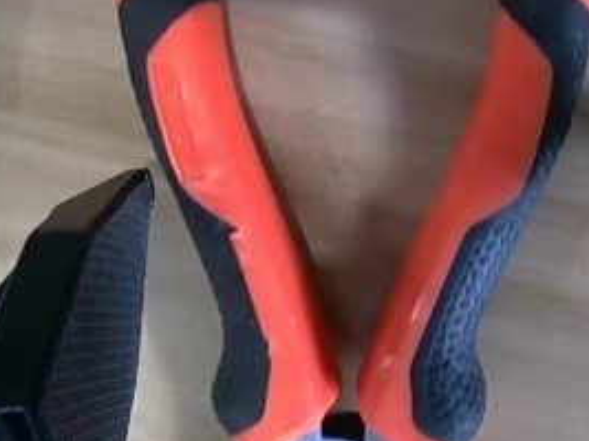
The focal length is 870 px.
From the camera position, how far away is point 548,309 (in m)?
0.135

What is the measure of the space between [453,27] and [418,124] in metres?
0.016

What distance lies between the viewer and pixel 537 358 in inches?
5.42

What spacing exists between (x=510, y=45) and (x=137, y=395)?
90 mm

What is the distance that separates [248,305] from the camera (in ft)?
0.426

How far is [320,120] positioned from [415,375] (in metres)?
0.041

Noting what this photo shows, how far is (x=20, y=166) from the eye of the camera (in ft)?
0.491

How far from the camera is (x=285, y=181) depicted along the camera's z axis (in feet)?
0.457

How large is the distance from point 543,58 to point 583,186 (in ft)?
0.079

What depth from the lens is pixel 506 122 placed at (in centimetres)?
11.8

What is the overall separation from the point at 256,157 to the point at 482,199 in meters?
0.033

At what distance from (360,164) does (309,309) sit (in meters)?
0.024

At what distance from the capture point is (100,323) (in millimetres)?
102

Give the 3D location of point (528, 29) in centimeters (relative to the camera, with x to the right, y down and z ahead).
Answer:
(3.2, -2.6, 11.4)

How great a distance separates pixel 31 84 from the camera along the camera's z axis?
0.145 meters

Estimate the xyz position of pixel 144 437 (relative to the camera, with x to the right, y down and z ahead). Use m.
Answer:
(-0.026, 0.038, 0.160)

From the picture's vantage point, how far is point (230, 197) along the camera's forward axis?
0.414 ft

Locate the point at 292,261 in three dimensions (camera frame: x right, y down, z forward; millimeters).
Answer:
(0, 6, 132)
